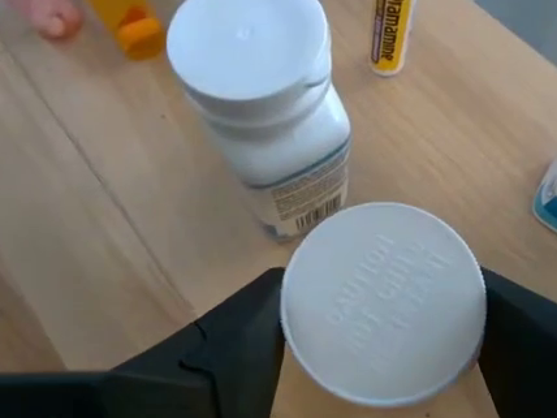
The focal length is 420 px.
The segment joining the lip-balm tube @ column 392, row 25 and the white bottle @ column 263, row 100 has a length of 9.3 cm.
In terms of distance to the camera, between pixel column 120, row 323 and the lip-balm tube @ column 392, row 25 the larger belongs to pixel column 120, row 323.
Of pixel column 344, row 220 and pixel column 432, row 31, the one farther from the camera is pixel column 432, row 31.
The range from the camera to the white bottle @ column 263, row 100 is 9.8 cm.
